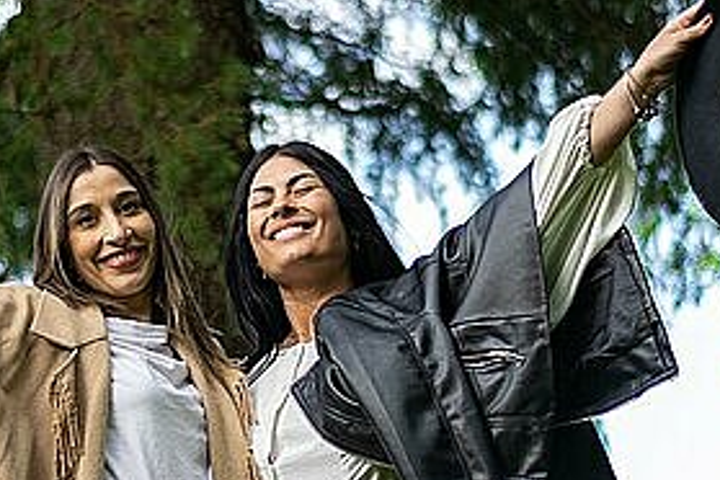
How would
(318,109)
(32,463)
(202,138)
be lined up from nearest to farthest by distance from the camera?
1. (32,463)
2. (202,138)
3. (318,109)

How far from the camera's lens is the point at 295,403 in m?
3.26

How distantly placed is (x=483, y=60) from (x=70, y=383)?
2.64 metres

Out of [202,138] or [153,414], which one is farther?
[202,138]

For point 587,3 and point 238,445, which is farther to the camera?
point 587,3

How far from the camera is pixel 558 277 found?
10.7 feet

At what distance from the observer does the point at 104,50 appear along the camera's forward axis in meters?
4.72

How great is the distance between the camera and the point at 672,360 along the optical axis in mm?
3217

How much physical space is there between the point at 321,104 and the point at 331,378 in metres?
2.23

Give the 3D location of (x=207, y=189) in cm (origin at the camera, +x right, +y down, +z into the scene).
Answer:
(-28, -9, 452)

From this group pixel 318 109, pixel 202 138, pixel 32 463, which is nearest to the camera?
pixel 32 463

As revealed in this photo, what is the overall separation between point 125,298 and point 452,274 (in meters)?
0.45

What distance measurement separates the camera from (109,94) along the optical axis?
185 inches

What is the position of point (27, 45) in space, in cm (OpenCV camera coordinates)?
(-67, -39, 488)

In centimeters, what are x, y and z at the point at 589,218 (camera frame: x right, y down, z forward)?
(30, -3, 327)

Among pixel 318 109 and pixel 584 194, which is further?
pixel 318 109

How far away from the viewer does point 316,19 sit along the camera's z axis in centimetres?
556

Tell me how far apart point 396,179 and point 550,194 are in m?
2.39

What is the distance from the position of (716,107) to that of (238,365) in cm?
75

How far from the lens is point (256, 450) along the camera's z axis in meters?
3.24

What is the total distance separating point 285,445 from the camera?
3.24m

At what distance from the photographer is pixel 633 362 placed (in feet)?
10.6

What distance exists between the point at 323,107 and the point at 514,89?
546 millimetres
